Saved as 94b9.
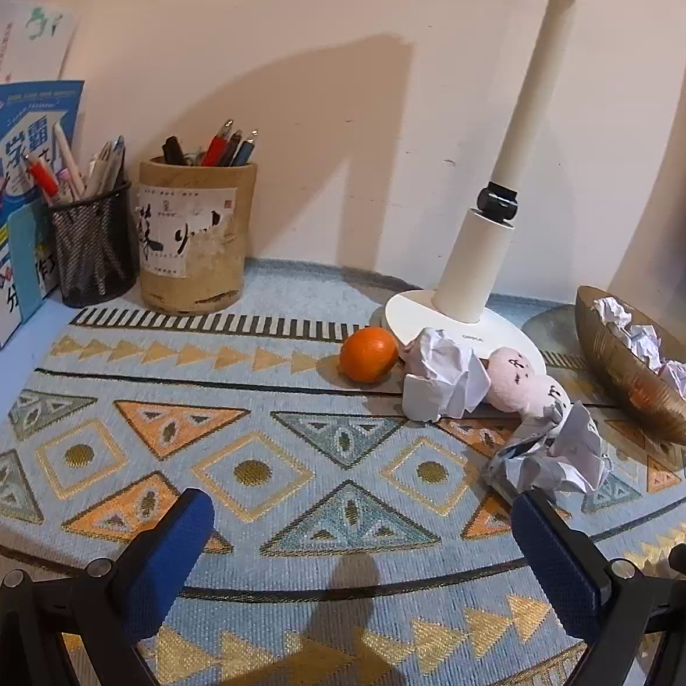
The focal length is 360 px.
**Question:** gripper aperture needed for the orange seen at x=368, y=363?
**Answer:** ~0.035 meters

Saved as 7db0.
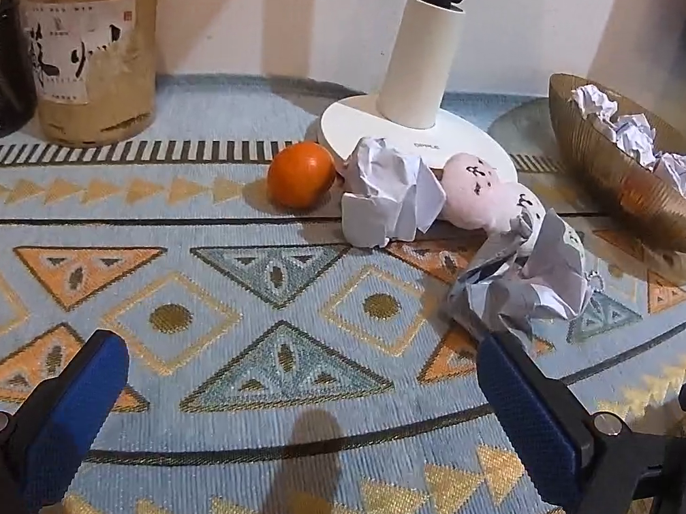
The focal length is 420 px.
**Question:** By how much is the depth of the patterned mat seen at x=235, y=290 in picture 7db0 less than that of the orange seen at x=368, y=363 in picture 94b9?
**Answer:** 0.030 meters

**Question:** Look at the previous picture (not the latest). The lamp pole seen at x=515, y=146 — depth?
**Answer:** ~0.219 meters

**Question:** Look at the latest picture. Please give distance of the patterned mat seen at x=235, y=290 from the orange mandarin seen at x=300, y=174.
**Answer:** ~0.071 meters

